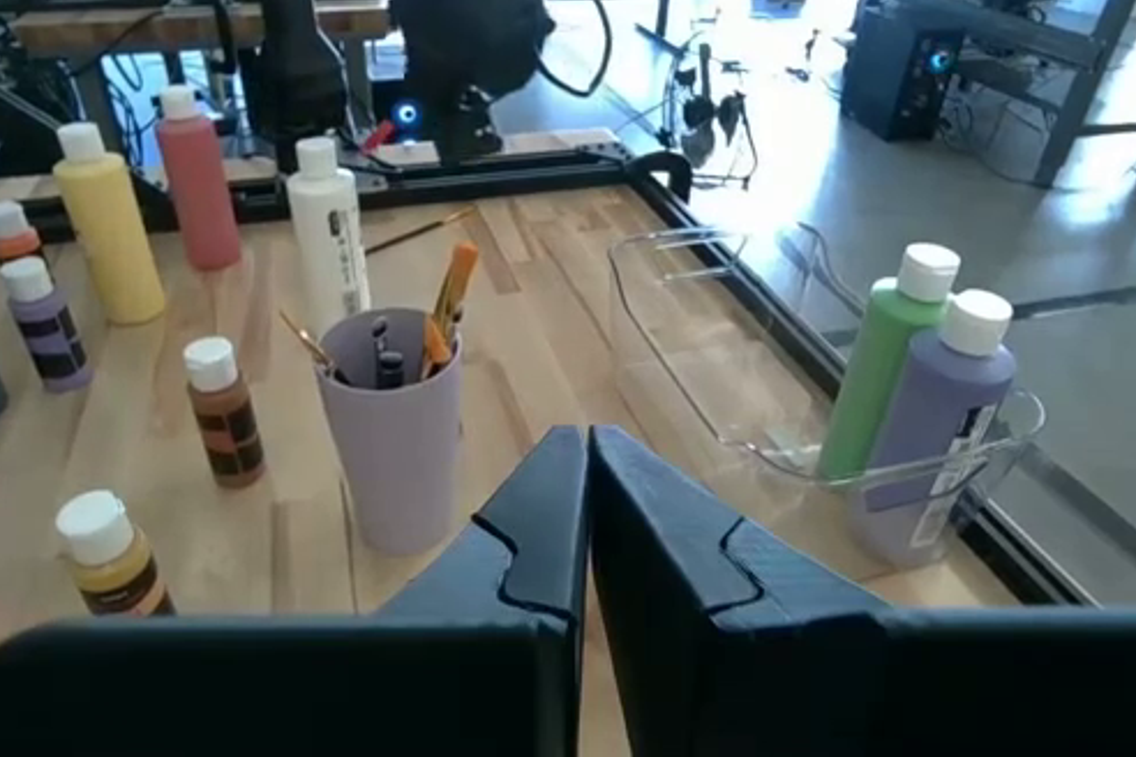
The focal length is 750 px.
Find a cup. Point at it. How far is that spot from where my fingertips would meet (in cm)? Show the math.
Where the fingertips would meet: pixel (600, 467), depth ≈ 10.9 cm
Cup: pixel (391, 425), depth ≈ 37.8 cm
Forward = object depth - fingertip depth = 37.8 - 10.9 = 26.9 cm
Right of the fingertips ≈ -7.9 cm
Down from the fingertips ≈ 2.5 cm
Total distance = sqrt(forward^2 + right^2 + down^2) = sqrt(26.9^2 + (-7.9)^2 + 2.5^2) = 28.1 cm
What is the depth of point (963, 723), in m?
0.036
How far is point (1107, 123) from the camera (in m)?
2.920
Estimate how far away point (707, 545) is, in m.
0.069
